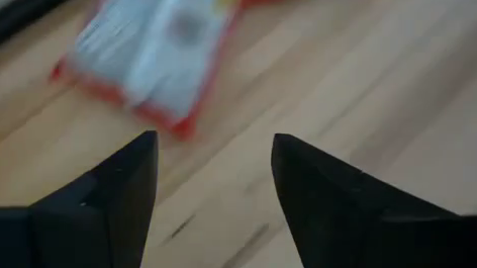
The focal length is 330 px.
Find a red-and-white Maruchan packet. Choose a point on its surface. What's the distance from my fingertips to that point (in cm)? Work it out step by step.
Where the fingertips would meet: pixel (221, 149), depth ≈ 11.0 cm
Red-and-white Maruchan packet: pixel (141, 58), depth ≈ 24.5 cm
Forward = object depth − fingertip depth = 24.5 − 11.0 = 13.5 cm
Right of the fingertips ≈ -4.6 cm
Down from the fingertips ≈ -4.5 cm
Straight-line distance = √(forward² + right² + down²) = √(13.5² + (-4.6)² + (-4.5)²) = 15.0 cm
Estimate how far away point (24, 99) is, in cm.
24.9
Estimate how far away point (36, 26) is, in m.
0.267
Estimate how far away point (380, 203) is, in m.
0.061
